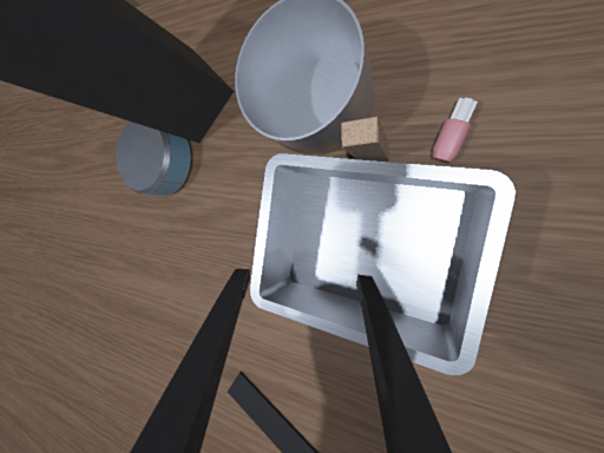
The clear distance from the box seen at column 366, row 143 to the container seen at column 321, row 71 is 4 mm.
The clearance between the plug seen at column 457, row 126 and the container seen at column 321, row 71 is 54 mm.
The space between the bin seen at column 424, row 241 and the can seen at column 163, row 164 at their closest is 133 mm.
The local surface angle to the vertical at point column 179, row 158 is 0 deg.
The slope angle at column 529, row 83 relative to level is 0 deg.
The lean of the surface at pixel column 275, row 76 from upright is 5 deg.
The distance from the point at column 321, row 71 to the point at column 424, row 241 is 167 mm.
